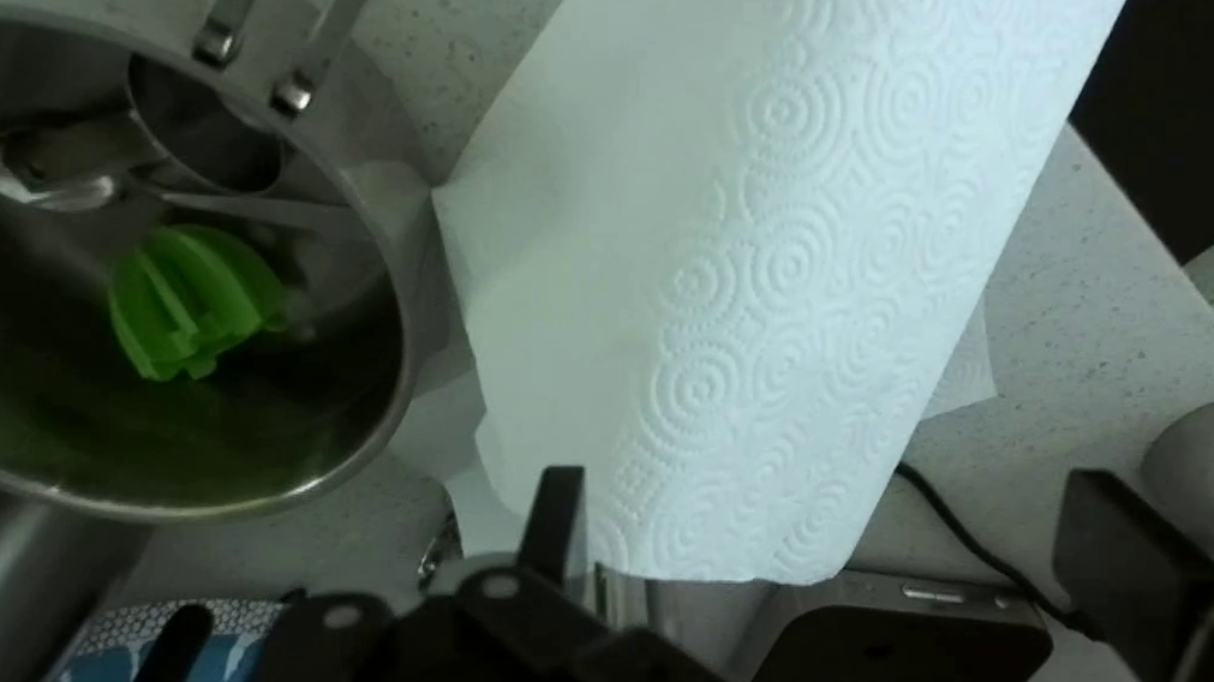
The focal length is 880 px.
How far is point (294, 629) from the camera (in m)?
0.104
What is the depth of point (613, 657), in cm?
9.3
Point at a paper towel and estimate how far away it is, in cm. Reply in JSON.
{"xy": [729, 202], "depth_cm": 23.0}
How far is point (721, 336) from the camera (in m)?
0.243
